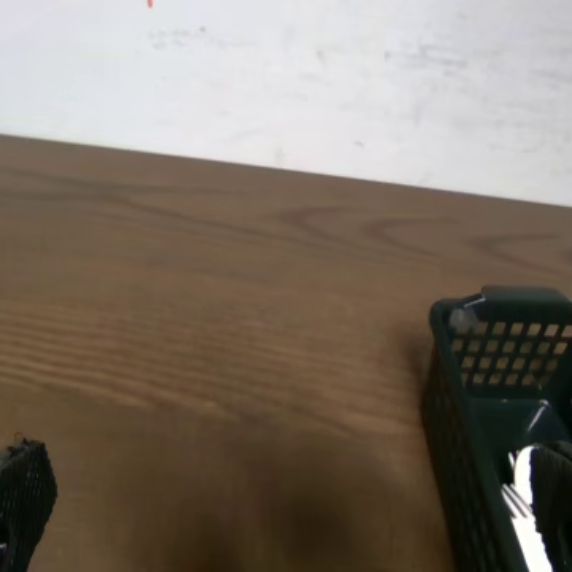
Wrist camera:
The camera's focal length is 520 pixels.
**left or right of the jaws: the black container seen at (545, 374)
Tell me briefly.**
Looks like right.

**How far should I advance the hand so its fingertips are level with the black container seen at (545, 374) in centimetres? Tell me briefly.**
The black container seen at (545, 374) is 22.6 centimetres ahead.

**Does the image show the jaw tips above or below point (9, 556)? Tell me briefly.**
The jaw tips appear above point (9, 556) in the image.

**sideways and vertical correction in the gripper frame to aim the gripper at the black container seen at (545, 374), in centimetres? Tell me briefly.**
It's 18.2 centimetres right and 14.1 centimetres down.

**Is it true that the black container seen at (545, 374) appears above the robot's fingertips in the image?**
Yes.

